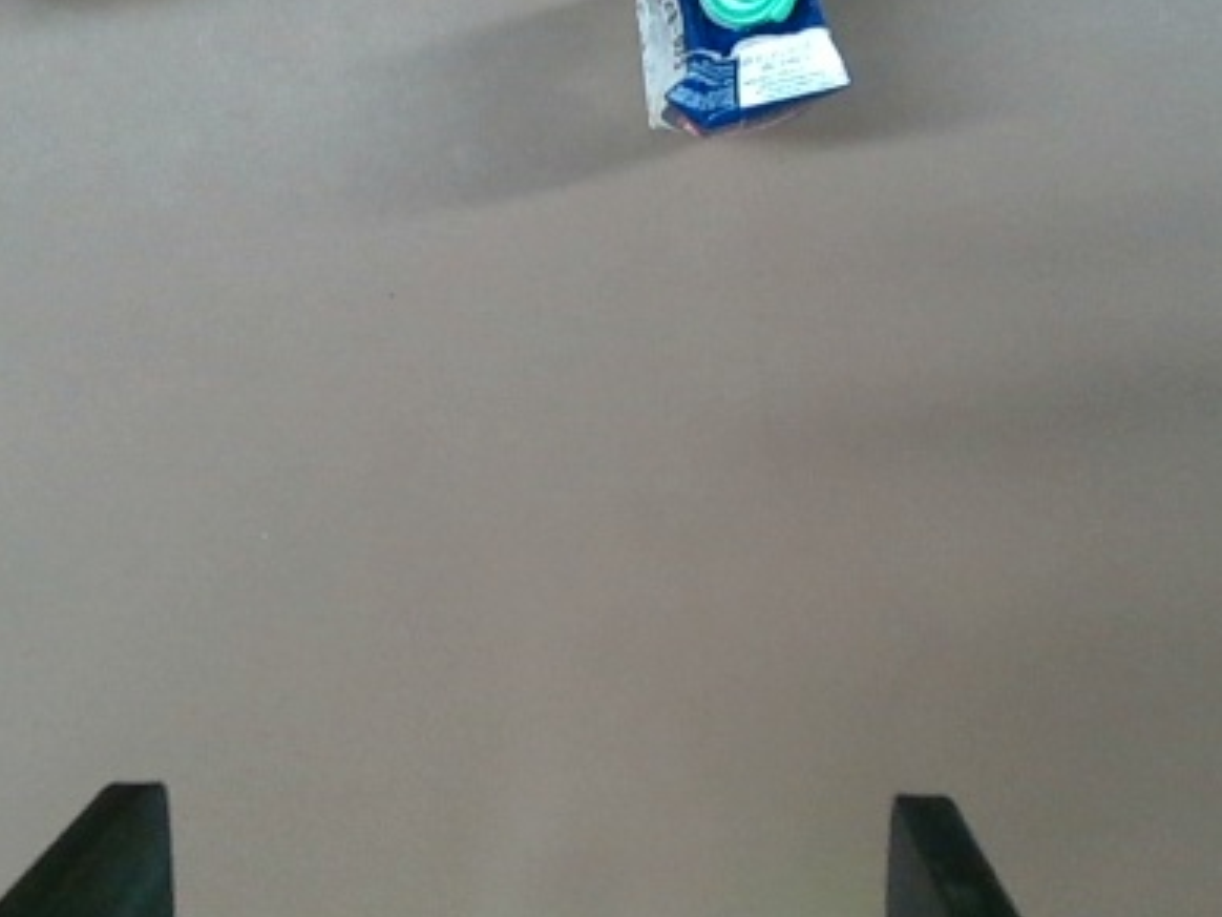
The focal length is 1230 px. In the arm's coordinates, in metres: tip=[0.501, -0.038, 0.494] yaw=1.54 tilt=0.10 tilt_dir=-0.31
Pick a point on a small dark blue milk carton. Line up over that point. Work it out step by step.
Small dark blue milk carton: pixel (735, 33)
Going straight down, the gripper lands at: (614, 345)
Gap right in the picture ≈ 0.051 m
Gap up in the picture ≈ 0.139 m
Picture right, in the arm's axes = (cos(yaw), sin(yaw)) = (cos(1.54), sin(1.54)) = (0.031, 1.000)
Picture up, in the arm's axes = (-sin(yaw), cos(yaw)) = (-1.000, 0.031)
Move = gap right × picture right + gap up × picture up = 0.051 × (0.031, 1.000) + 0.139 × (-1.000, 0.031) = (-0.137, 0.055) m
Goal = tip + move = (0.501, -0.038) + (-0.137, 0.055) = (0.364, 0.017) m
Length of the move = √((-0.137)² + 0.055²) = 0.148 m
Lined up before the move (within 0.02 m)? 0.148 ≥ 0.02, so no
